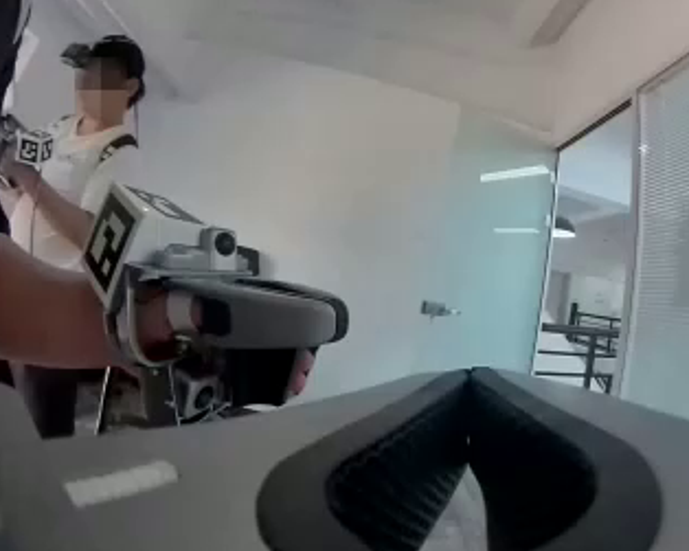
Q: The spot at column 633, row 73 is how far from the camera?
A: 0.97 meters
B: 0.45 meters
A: A
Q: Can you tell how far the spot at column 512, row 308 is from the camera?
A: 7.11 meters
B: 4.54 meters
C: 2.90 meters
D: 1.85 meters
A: D
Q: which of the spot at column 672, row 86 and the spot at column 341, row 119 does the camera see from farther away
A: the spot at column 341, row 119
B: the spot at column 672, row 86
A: A
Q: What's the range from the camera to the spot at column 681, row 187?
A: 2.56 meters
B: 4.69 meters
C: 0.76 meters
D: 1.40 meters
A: C
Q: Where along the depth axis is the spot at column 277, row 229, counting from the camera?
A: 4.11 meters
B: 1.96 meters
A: B
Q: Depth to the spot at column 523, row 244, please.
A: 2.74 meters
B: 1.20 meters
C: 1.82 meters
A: C
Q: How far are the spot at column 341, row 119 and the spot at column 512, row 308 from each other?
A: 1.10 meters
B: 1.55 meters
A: B
